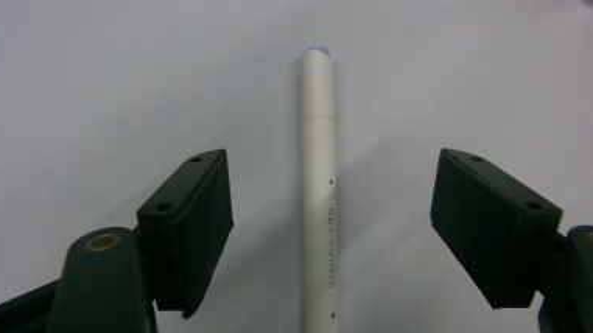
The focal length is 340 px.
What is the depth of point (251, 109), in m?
0.14
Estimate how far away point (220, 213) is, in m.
0.10
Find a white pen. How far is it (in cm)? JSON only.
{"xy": [318, 91], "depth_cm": 13.3}
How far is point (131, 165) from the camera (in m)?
0.14
